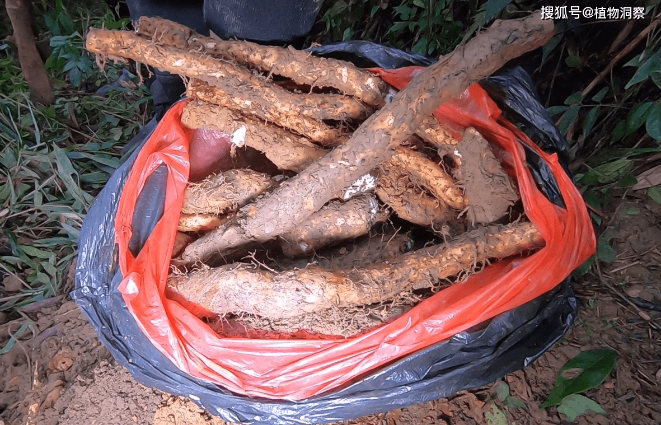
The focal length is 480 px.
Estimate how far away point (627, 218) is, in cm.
49.5
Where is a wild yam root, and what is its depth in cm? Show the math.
Location: (347, 283)
Edges: (183, 297), (543, 244)
Apparent size = √((543 - 183)² + (297 - 244)²) = 364 px
Real size ≈ 32.4 cm
Distance from the camera = focal length · real size / apparent size = 480 · 32.4 / 364 = 42.7 cm
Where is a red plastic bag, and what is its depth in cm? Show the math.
Location: (380, 341)
Edges: (129, 308), (591, 229)
Apparent size = √((591 - 129)² + (308 - 229)²) = 469 px
Real size ≈ 41.7 cm
Distance from the camera = focal length · real size / apparent size = 480 · 41.7 / 469 = 42.7 cm
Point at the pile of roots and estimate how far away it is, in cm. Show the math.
Location: (331, 179)
Edges: (90, 50), (539, 235)
Apparent size = √((539 - 90)² + (235 - 50)²) = 486 px
Real size ≈ 44.8 cm
Distance from the camera = focal length · real size / apparent size = 480 · 44.8 / 486 = 44.2 cm
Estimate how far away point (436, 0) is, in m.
0.577
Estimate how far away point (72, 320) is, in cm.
55.2
